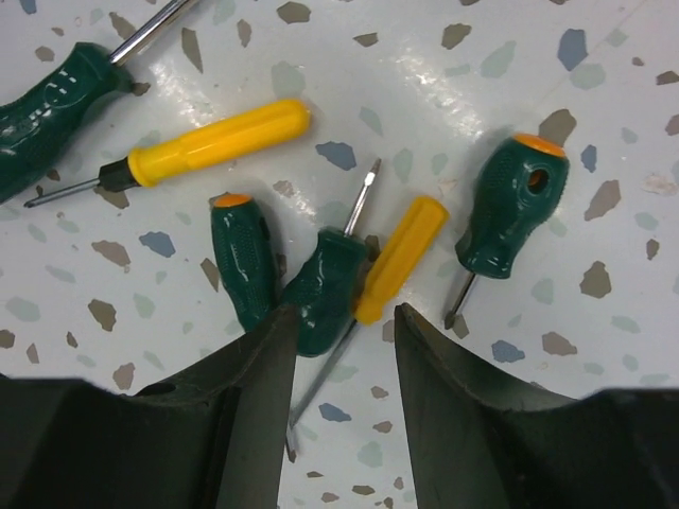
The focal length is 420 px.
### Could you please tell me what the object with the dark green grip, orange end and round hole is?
It is a short screwdriver.

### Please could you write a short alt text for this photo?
Assorted hand tools lie on a speckled surface beneath a dark two-fingered gripper.

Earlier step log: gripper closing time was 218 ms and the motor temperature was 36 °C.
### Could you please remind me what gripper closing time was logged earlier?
218 ms

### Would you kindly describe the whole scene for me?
Several screwdrivers with green or yellow handles are scattered on a pale, glossy surface with a speckled pattern of grey, brown and greenish chips. Some lie close together near the middle, while others are spread around them. Two dark gripper fingers reach in from the bottom of the view.

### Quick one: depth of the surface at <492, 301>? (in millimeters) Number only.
212

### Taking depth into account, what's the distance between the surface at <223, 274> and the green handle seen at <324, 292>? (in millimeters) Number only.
47

